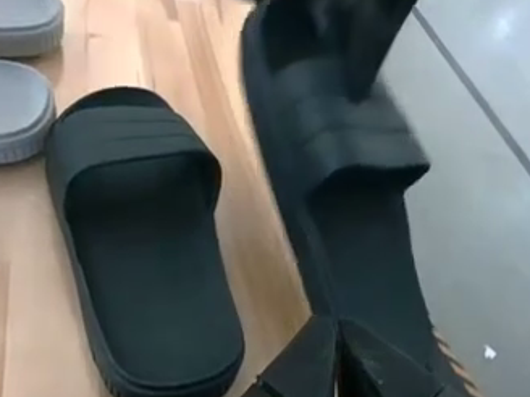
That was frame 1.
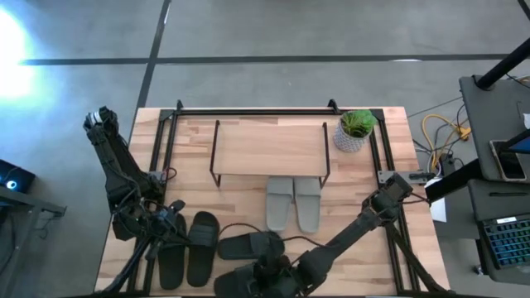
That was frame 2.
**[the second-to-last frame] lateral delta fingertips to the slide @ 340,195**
17 mm to the right

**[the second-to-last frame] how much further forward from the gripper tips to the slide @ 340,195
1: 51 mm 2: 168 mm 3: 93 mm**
2

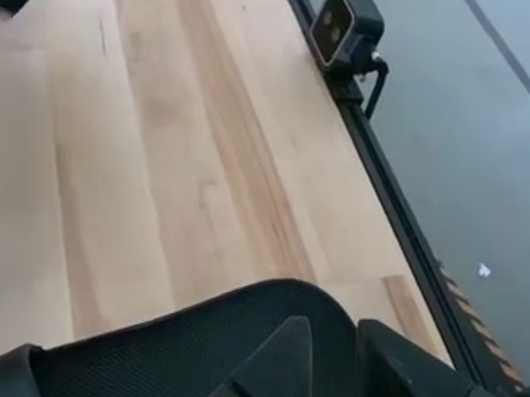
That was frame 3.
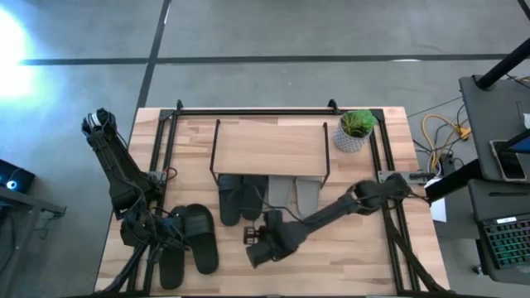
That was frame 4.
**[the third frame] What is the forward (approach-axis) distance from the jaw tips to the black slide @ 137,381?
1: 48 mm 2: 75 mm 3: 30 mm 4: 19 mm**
2

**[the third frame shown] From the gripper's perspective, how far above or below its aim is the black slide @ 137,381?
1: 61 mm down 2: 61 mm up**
1

